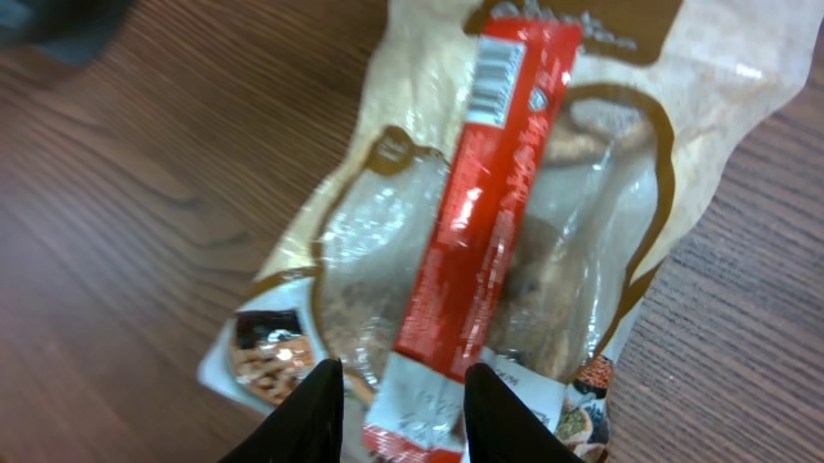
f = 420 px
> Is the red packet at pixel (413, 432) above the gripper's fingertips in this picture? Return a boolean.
False
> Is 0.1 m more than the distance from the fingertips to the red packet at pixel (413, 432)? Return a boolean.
True
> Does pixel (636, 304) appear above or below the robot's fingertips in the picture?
Above
